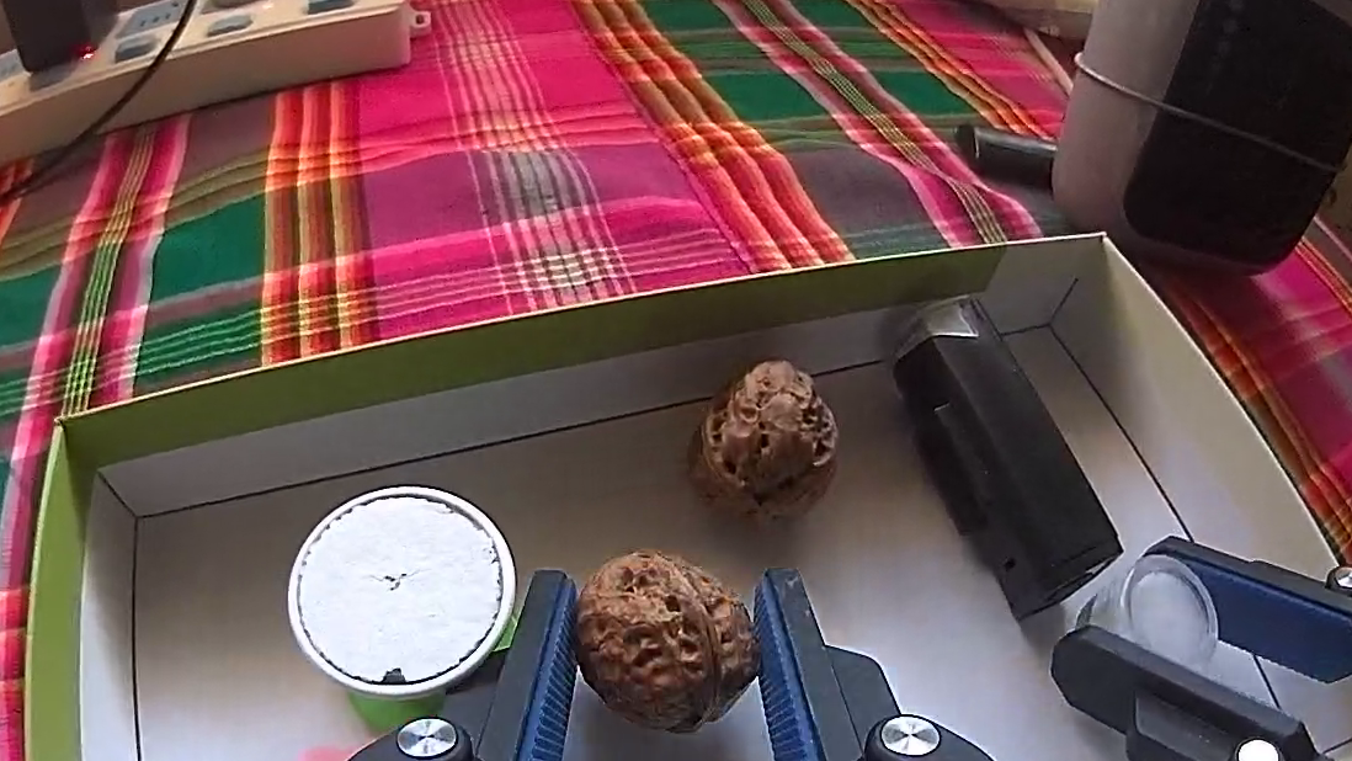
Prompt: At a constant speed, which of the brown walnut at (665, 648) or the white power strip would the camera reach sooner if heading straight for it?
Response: the brown walnut

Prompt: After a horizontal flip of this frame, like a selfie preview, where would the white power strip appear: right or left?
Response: right

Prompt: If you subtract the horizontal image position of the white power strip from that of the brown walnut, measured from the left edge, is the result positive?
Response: yes

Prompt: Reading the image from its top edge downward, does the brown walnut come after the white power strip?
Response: yes

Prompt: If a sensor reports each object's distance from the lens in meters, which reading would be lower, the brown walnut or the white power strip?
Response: the brown walnut

